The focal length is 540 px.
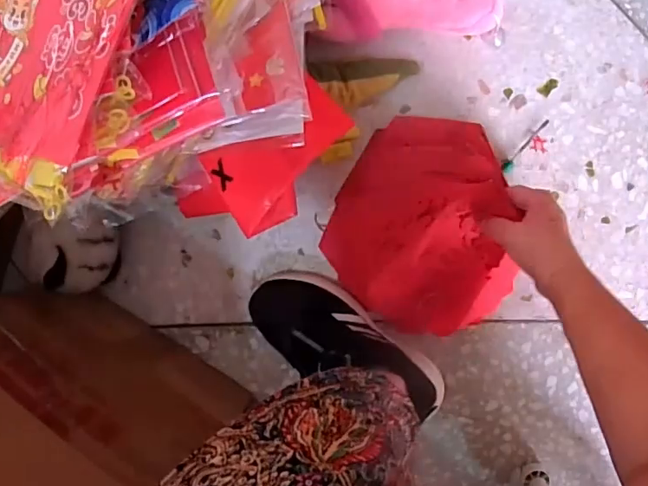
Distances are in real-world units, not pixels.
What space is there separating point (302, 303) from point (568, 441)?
1.146 feet

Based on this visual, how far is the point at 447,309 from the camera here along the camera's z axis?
50.3cm

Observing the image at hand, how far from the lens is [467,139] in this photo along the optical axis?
0.493 meters

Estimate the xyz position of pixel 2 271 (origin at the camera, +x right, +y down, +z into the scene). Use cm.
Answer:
(-45.9, 1.3, 65.9)

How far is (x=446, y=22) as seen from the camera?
1.583ft

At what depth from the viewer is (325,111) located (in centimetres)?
45.4

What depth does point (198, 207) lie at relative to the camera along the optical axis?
533 mm

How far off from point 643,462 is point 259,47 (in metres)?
0.429

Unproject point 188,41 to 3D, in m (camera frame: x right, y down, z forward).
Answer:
(-0.101, -0.150, 0.362)

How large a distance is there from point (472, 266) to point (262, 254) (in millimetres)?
236

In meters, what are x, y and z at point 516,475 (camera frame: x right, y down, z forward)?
(0.224, 0.269, 0.554)

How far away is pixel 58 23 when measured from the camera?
0.292 metres

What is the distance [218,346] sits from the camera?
618 mm

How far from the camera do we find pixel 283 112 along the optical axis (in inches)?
17.77

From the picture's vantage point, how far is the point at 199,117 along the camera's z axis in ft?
1.214

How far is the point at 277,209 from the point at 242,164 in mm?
54

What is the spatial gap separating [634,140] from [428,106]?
0.749ft
